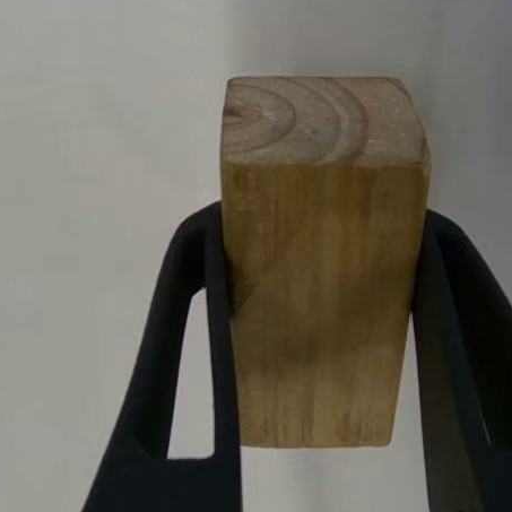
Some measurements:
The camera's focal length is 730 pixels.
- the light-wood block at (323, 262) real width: 2.9 centimeters
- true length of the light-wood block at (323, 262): 6.4 centimeters
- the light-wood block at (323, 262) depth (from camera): 11.1 centimeters
